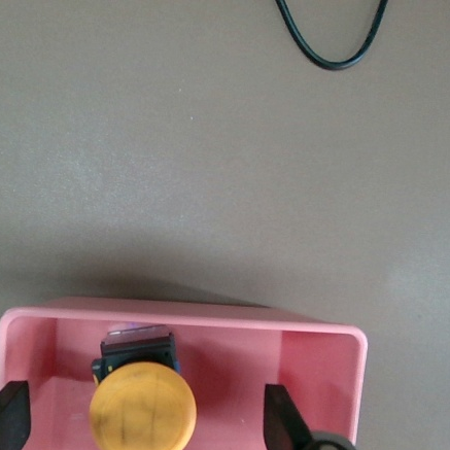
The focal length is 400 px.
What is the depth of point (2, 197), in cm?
21.0
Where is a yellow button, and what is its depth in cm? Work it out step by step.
Location: (143, 409)
Opposite edges: (90, 415), (196, 415)
Span in pixels = 196 − 90 = 106 px
Physical span ≈ 3.8 cm
Depth = focal length × physical span / span in pixels = 400 × 3.8 / 106 = 14.3 cm
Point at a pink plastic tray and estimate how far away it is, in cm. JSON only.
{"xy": [234, 349], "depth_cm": 22.6}
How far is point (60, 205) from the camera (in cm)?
21.3
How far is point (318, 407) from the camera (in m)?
0.189
